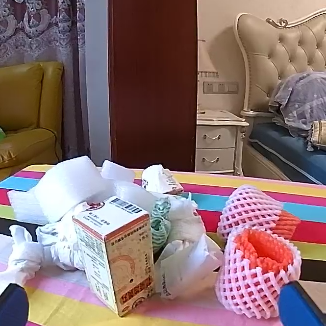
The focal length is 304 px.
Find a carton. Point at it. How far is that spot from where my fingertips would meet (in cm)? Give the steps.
Where the fingertips would meet: pixel (156, 284), depth: about 12.9 cm
Carton: pixel (117, 254), depth: about 25.5 cm
Ahead = object depth - fingertip depth = 25.5 - 12.9 = 12.6 cm
Right of the fingertips: about -3.3 cm
Down from the fingertips: about 0.9 cm
Distance = sqrt(ahead^2 + right^2 + down^2) = sqrt(12.6^2 + (-3.3)^2 + 0.9^2) = 13.1 cm
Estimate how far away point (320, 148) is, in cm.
126.2
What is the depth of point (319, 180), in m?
1.172
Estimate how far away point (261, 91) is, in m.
1.906
